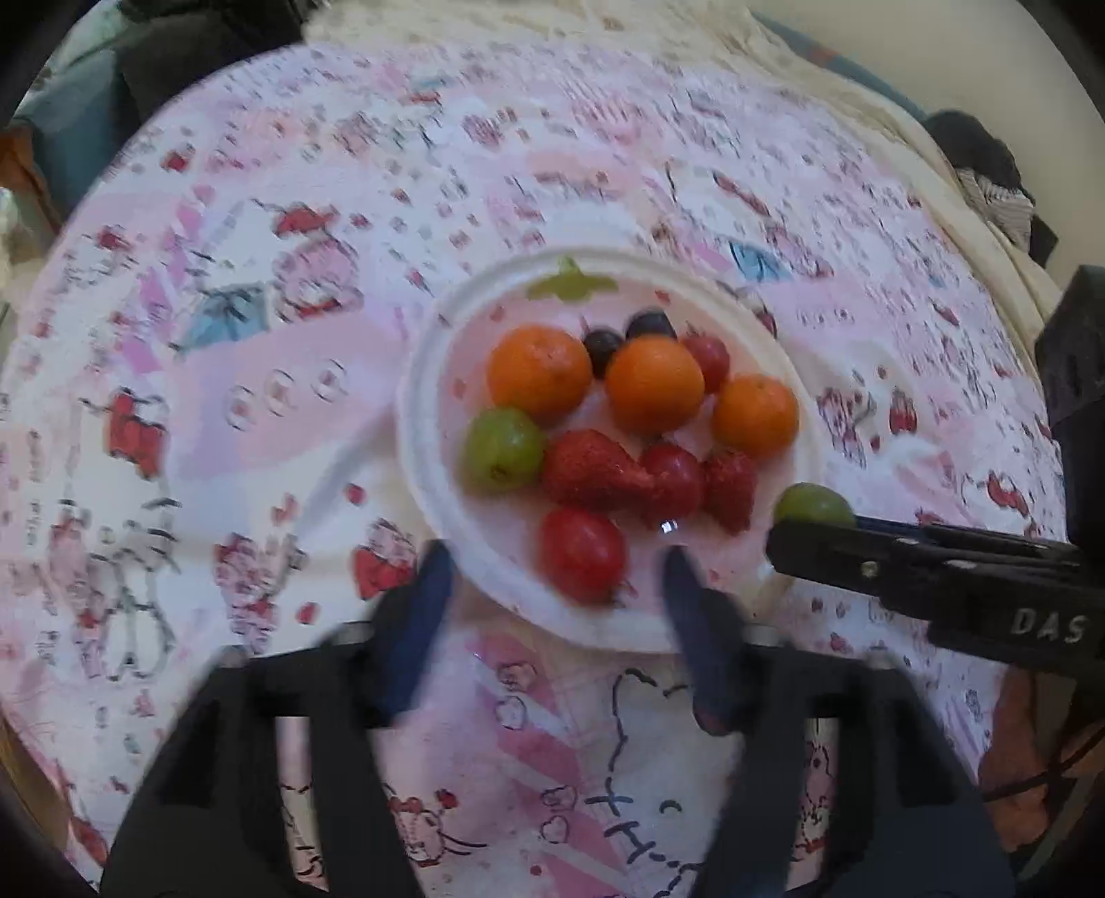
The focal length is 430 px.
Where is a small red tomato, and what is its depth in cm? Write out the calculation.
Location: (582, 552)
Edges: (538, 546), (627, 568)
Size in the image = √((627 - 538)² + (568 - 546)²) = 92 px
Actual size ≈ 3.3 cm
Distance from the camera = focal length × actual size / size in the image = 430 × 3.3 / 92 = 15.4 cm
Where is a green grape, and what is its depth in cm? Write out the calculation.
Location: (503, 450)
Edges: (494, 493), (512, 407)
Size in the image = √((512 - 494)² + (493 - 407)²) = 88 px
Actual size ≈ 3.3 cm
Distance from the camera = focal length × actual size / size in the image = 430 × 3.3 / 88 = 16.1 cm
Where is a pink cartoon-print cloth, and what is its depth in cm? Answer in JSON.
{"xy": [241, 386], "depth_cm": 14.7}
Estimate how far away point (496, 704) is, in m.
0.131
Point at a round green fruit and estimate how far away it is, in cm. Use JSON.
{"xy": [814, 506], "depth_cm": 12.8}
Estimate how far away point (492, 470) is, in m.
0.152
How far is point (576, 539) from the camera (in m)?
0.145
